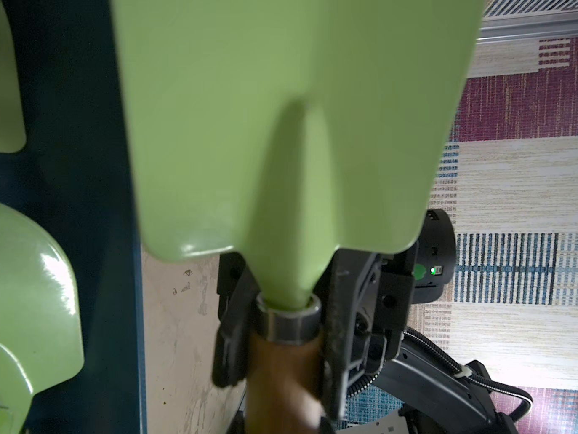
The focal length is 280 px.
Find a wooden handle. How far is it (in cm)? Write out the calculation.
Pixel: (283, 394)
Endpoints: (245, 419), (320, 421)
Size in pixels = sqrt((320 - 245)^2 + (421 - 419)^2) = 75 px
Actual size ≈ 2.0 cm
Distance from the camera = focal length * actual size / size in pixels = 280 * 2.0 / 75 = 7.5 cm
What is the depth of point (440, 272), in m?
0.214
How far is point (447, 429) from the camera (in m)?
0.321
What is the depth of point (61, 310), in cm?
14.4
